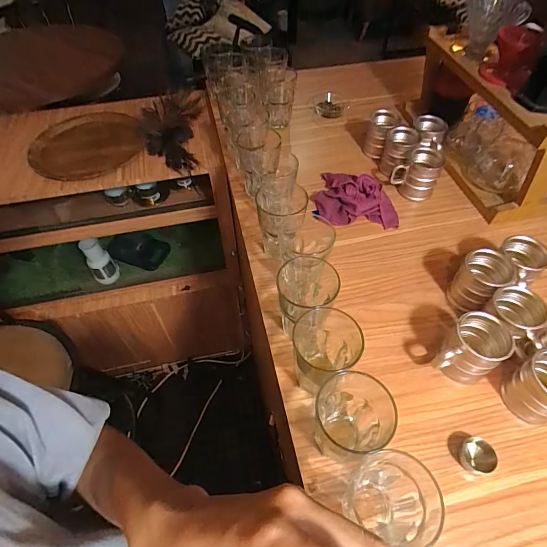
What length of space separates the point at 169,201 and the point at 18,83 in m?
0.693

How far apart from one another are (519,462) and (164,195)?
39.98 inches

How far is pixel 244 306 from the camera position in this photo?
1.365 metres

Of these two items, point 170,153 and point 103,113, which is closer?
point 170,153

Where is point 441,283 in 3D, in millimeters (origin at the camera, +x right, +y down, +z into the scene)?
(304, 18, 653)

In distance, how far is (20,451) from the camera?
0.902 ft

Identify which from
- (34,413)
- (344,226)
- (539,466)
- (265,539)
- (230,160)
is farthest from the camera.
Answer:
(230,160)

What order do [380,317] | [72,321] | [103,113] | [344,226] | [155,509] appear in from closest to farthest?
[155,509], [380,317], [344,226], [103,113], [72,321]

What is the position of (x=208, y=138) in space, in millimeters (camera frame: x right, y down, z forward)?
(-181, -376, 1007)

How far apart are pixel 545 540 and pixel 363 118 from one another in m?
0.897

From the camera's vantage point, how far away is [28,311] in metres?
1.200

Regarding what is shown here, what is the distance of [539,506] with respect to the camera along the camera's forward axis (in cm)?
44.7

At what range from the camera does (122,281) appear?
125.2 cm

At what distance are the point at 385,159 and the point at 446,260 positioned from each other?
11.00 inches

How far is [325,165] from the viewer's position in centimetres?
92.7

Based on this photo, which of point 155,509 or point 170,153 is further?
point 170,153

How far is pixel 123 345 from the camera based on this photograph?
1458 millimetres

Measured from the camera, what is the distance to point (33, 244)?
101.0 centimetres

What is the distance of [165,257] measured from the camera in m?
1.294

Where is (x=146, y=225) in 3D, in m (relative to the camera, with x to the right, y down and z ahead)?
(-0.368, -0.140, 1.045)

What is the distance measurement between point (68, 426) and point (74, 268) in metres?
1.122

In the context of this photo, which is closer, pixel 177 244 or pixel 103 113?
pixel 103 113

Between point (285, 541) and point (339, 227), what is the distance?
0.623 m
